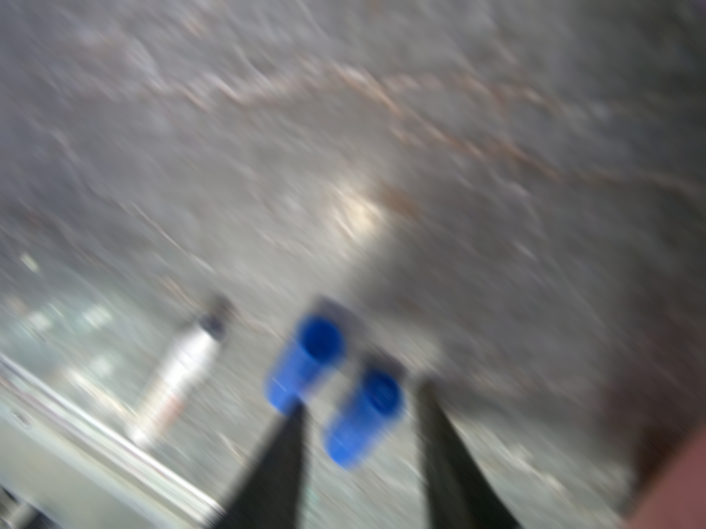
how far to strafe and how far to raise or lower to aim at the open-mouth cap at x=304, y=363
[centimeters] 1.6 cm to the left, 1.6 cm up
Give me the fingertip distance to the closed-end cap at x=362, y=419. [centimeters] 0.1 cm
